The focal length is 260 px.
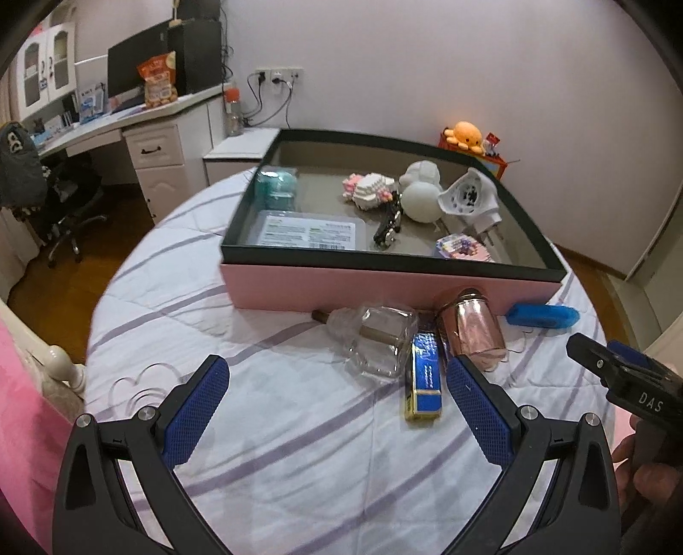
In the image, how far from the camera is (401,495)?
0.362 ft

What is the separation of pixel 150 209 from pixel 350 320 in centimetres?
130.2

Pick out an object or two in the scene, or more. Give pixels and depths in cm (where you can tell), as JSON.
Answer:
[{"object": "clear glass bottle", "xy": [376, 337]}, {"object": "rose-pink bottle", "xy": [474, 331], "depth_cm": 14.9}, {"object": "blue tube", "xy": [540, 315], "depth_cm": 18.5}, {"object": "office chair", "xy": [64, 200]}, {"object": "white desk", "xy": [141, 127], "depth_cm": 69.8}, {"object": "pink box", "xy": [384, 288], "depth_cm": 17.2}]

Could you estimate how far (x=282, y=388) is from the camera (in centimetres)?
15.0

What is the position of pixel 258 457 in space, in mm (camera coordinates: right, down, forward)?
(-44, 99, 120)

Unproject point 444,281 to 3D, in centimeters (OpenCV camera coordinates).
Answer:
(7.3, 0.0, 16.7)

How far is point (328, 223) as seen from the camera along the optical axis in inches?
7.99

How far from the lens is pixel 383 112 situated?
1.116 meters

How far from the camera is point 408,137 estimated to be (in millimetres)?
1202

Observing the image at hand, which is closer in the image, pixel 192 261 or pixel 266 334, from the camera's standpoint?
pixel 266 334

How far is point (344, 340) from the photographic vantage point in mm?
175

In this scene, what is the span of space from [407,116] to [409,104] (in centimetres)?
6.8

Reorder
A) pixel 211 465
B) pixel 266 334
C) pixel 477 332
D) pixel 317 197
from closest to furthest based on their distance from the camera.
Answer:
pixel 211 465 < pixel 477 332 < pixel 266 334 < pixel 317 197

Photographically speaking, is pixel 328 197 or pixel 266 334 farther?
pixel 328 197

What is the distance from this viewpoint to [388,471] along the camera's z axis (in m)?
0.121

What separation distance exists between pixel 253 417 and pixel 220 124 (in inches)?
52.93

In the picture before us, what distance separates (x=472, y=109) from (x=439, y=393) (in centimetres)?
145.0

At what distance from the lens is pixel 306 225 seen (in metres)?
0.199
